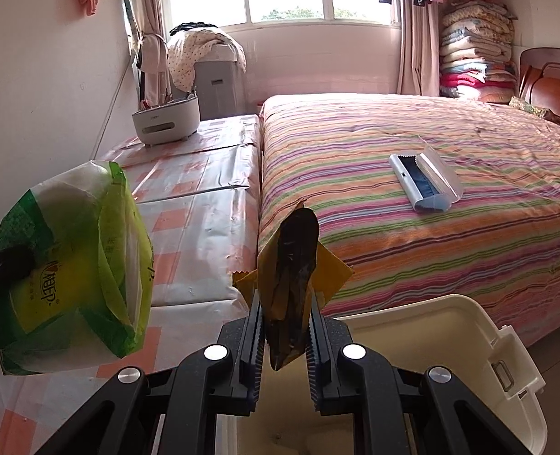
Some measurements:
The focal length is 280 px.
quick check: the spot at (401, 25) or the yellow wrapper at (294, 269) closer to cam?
The yellow wrapper at (294, 269).

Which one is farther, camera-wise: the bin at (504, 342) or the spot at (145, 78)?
The spot at (145, 78).

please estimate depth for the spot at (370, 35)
2.17 m.

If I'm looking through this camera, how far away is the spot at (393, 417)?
0.05 m.

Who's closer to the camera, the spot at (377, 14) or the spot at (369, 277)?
The spot at (369, 277).

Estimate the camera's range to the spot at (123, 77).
1.24 m.

